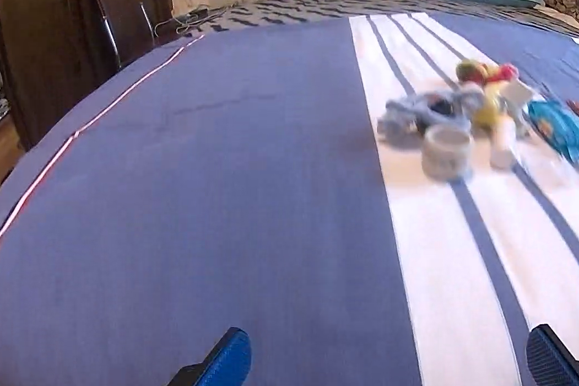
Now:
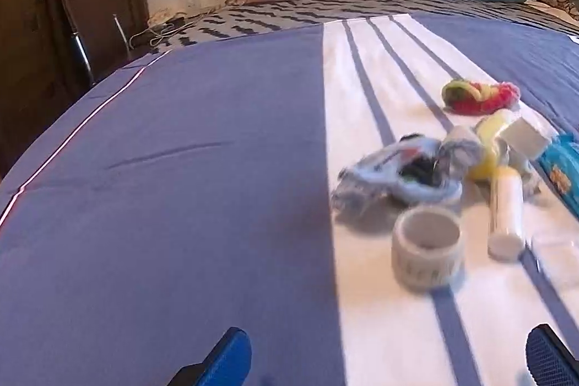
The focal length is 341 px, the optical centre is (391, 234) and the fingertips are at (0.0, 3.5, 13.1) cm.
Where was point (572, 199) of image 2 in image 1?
[554, 140]
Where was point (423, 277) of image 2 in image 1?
[444, 166]
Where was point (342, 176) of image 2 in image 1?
[386, 106]
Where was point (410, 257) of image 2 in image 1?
[436, 150]
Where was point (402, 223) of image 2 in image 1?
[430, 132]
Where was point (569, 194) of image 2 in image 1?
[552, 137]
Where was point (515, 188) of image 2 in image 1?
[510, 126]
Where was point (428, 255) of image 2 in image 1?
[449, 148]
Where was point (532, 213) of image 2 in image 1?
[523, 146]
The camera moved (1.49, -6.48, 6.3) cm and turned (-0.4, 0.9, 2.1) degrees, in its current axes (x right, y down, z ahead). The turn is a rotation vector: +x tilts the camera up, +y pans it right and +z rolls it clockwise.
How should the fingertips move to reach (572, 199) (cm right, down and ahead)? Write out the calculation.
Match in image 1: (554, 140)
Lens distortion: too large to triangulate
Depth by eye ≈ 19.8 cm
Right of the camera ≈ 11.7 cm
Down from the camera ≈ -2.2 cm
Offset = (right, down, depth) − fingertips = (11.7, -2.2, 19.8) − (0.0, 3.5, 13.1) = (11.7, -5.7, 6.7) cm
Between the fingers? no
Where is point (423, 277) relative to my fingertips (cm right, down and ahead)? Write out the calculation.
Match in image 1: (444, 166)
Lens distortion: small
Without the rotation = (444, 166) rotated by (0.4, -0.9, -2.1) degrees = (436, 162)
Disparity in y = 162 − 277 = -115 px
Pixels from centre = 162 − 234 = -72 px
Depth = (focal length × move down − pixels from centre × move ahead) / disparity = (341 × (-6.48) − (-72) × 6.3) / (-115) = (-2209.68 − (-453.6)) / (-115) = -1756.08 / (-115) = 15.3 cm
Right of the camera = (x − centre x) × depth / focal length = (423 − 391) × 15.3 / 341 = 1.4 cm
Down from the camera = (y − centre y) × depth / focal length = (277 − 234) × 15.3 / 341 = 1.9 cm
Offset = (right, down, depth) − fingertips = (1.4, 1.9, 15.3) − (0.0, 3.5, 13.1) = (1.4, -1.6, 2.2) cm
Between the fingers? no
